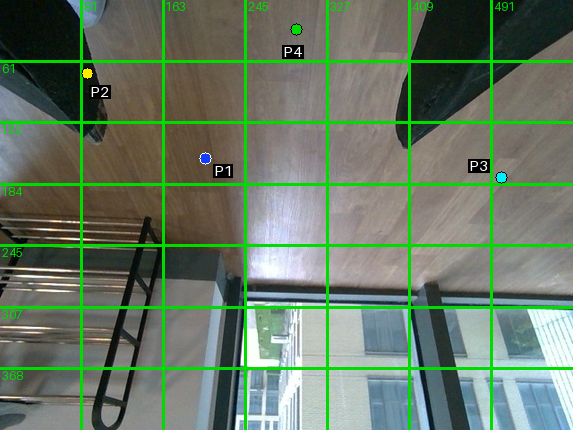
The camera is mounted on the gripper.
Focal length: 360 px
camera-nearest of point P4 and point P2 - point P2
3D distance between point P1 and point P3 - 0.749 m
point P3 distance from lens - 0.910 m
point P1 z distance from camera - 0.849 m
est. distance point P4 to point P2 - 0.564 m
